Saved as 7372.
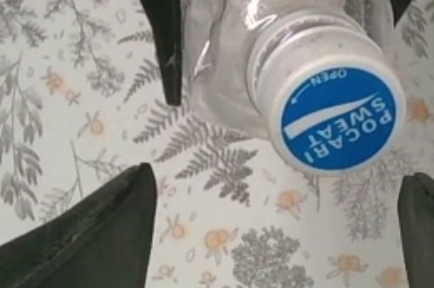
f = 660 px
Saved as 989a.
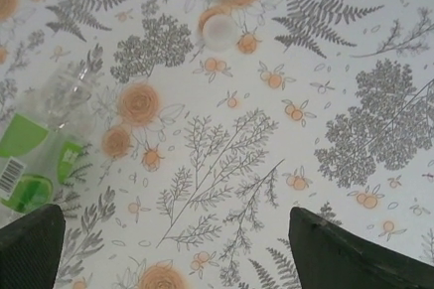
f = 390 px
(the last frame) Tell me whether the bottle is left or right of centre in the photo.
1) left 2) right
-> 1) left
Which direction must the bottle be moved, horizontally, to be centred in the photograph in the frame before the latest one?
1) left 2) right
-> 1) left
